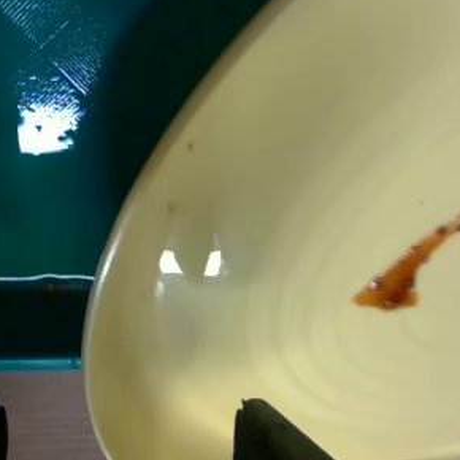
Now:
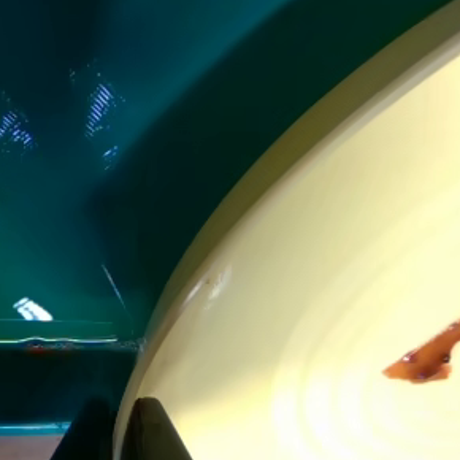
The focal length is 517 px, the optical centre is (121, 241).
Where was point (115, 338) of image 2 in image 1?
hidden
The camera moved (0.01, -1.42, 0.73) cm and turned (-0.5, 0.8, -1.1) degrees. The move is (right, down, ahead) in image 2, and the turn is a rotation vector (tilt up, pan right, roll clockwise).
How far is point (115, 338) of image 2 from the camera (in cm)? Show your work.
Match in image 1: hidden, so can't triangulate
Depth by eye ≈ 11.4 cm
